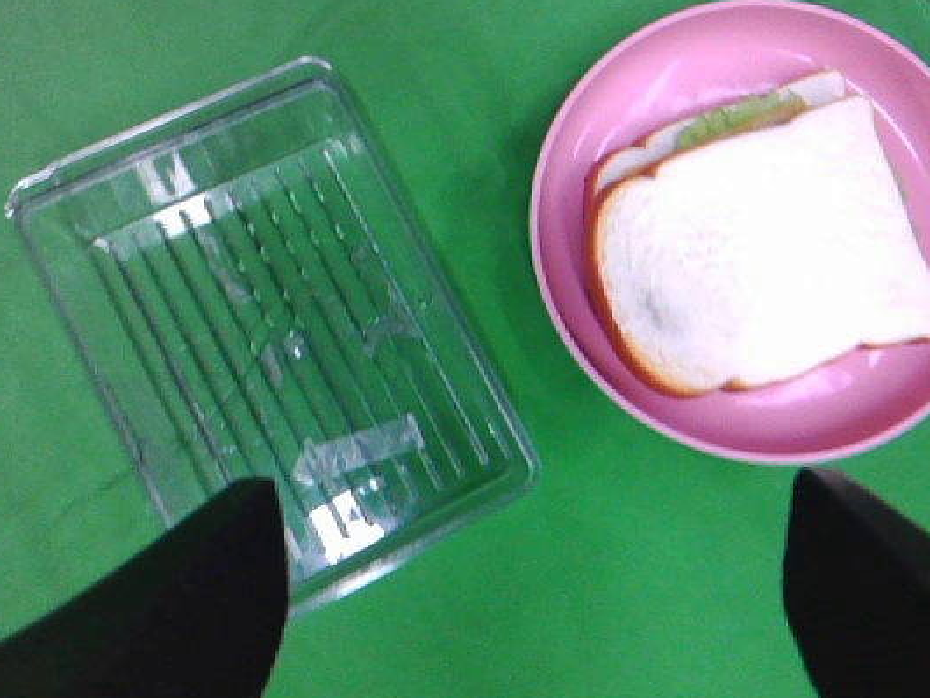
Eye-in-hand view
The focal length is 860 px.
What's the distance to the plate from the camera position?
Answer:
37.4 cm.
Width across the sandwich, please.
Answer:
13.3 cm.
